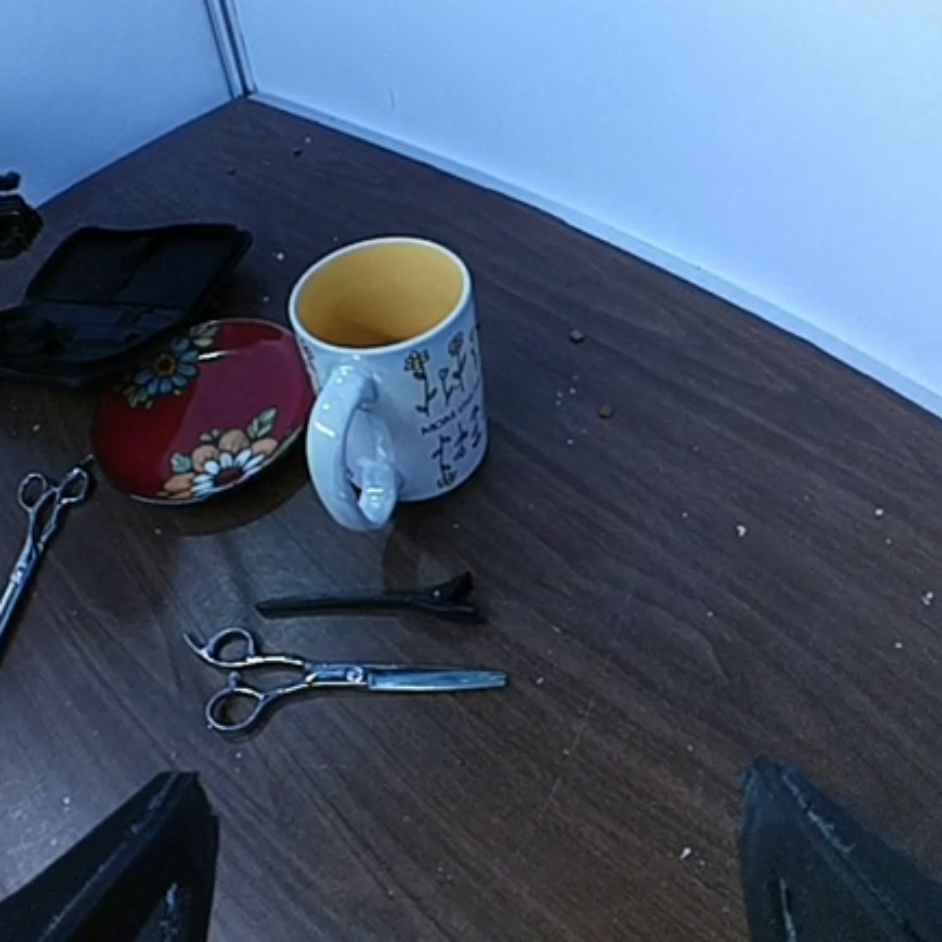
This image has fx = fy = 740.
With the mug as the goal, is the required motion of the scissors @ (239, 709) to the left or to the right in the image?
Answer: right
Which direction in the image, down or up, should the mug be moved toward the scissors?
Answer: down
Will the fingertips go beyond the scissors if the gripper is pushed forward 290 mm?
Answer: yes
